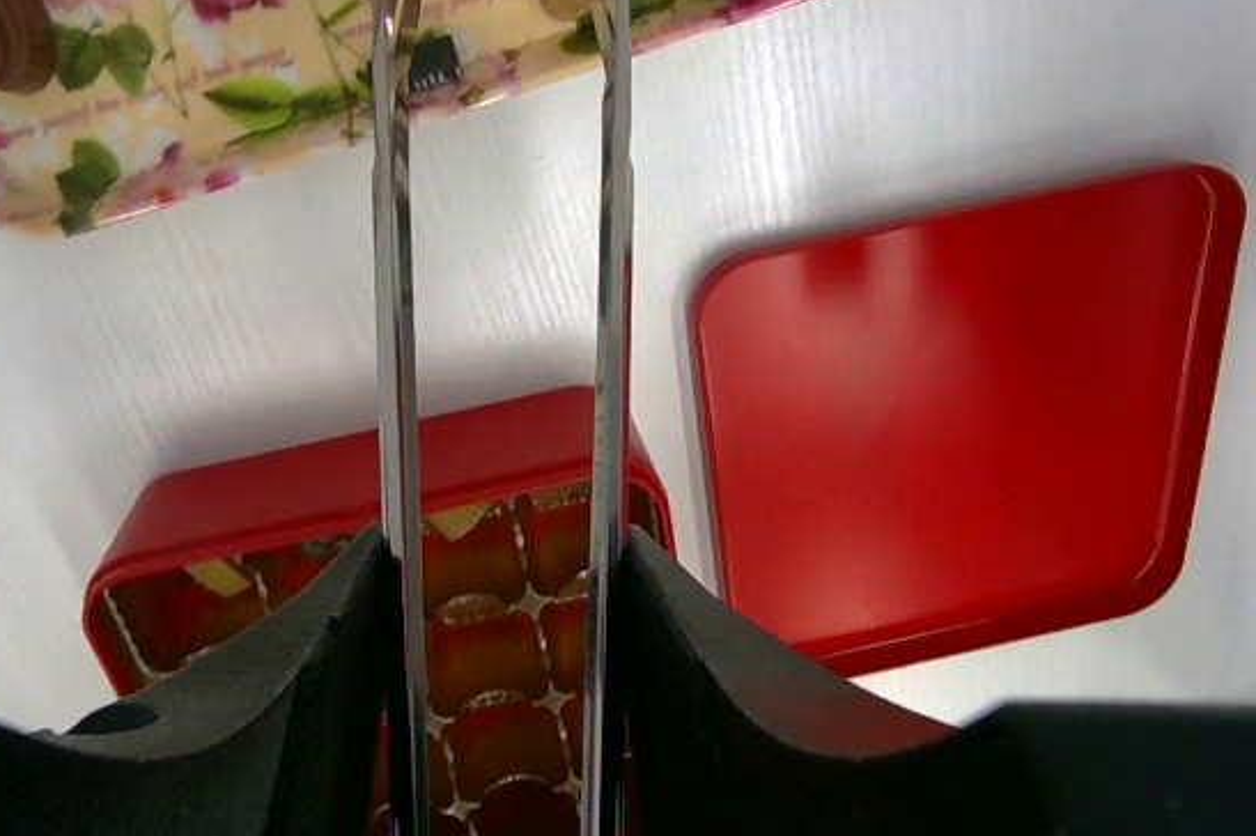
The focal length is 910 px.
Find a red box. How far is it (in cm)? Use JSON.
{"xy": [216, 545], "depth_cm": 26.8}
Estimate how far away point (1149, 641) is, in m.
0.390
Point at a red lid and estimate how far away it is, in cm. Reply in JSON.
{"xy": [958, 403], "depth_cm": 32.9}
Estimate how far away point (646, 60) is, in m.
0.270
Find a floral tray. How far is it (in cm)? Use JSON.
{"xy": [207, 1], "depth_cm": 24.9}
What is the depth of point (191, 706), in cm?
7.6
